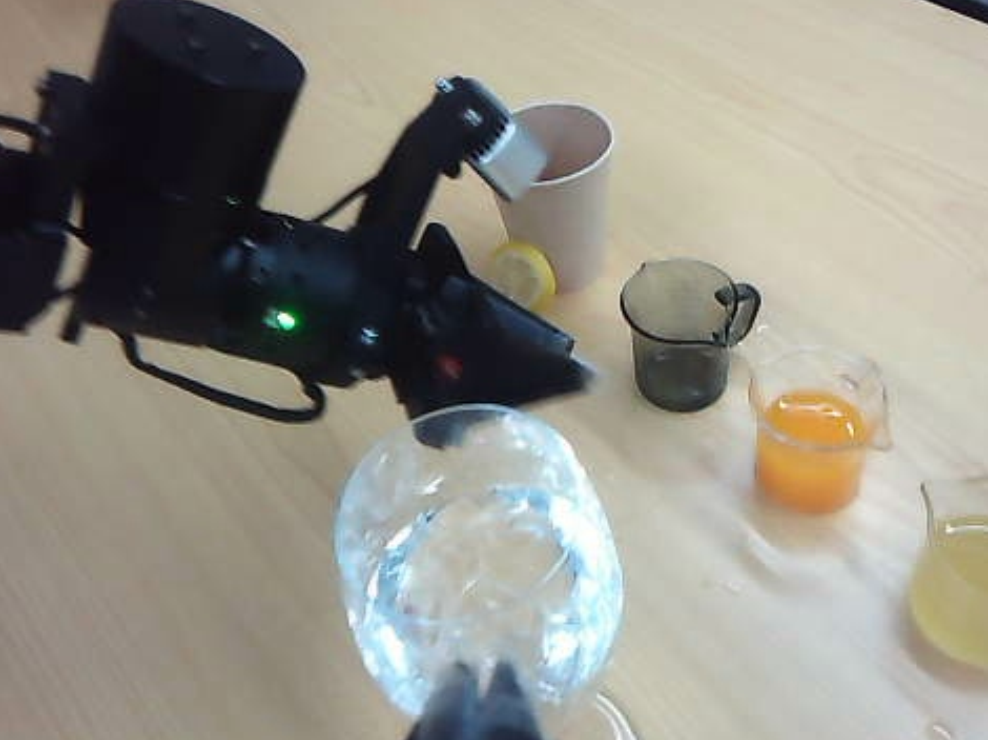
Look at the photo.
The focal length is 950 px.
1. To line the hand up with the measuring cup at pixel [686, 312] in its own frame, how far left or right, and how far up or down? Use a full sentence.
Aligning the claw with the measuring cup at pixel [686, 312] in the tool frame takes 58 millimetres right and 171 millimetres down.
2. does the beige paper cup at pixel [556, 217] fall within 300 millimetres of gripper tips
no
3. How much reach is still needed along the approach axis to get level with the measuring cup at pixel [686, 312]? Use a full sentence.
The approach depth from the fingertips to the measuring cup at pixel [686, 312] is about 348 millimetres.
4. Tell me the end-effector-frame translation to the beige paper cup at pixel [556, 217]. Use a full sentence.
In the tool frame, the offset from the fingertips to the beige paper cup at pixel [556, 217] is 10 millimetres left, 145 millimetres down and 401 millimetres forward.
